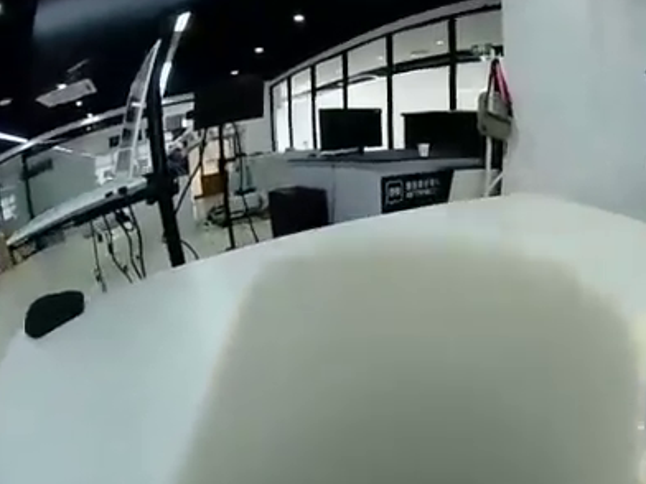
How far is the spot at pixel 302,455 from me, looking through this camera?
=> About 15.0 centimeters.
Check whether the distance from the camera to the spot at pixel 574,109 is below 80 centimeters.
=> no
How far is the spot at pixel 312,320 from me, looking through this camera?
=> Roughly 28.5 centimeters from the viewpoint.
